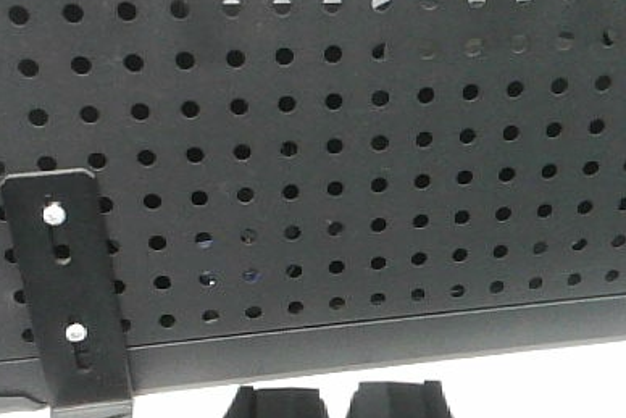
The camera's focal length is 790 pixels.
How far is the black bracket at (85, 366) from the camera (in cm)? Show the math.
True size ~ 3.0 cm
Edge pixels: (44, 373), (127, 361)
Size in pixels = sqrt((127 - 44)**2 + (373 - 361)**2) = 84 px
Depth = focal length * true size / size in pixels = 790 * 3.0 / 84 = 28.2 cm
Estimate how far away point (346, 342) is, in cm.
31.2
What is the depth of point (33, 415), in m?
0.298
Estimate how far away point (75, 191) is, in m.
0.266
